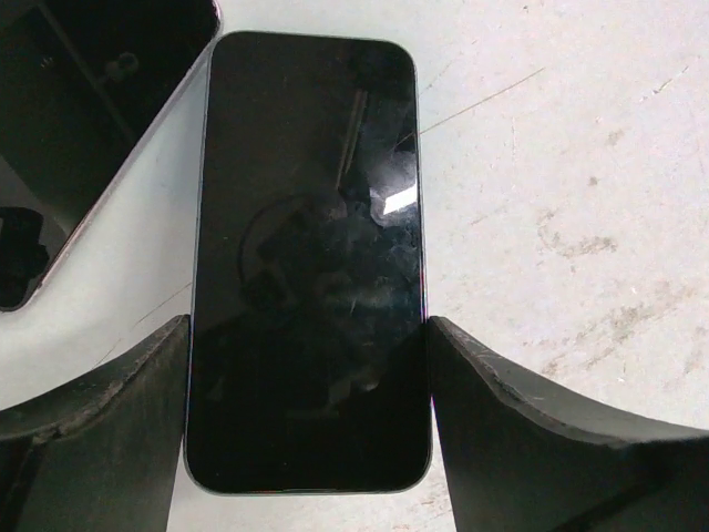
| estimated depth of the point at 306,95 | 147 millimeters |
| distance camera to the point at 127,134 | 167 millimeters |
| the point at 212,60 depth from viewpoint | 145 millimeters |
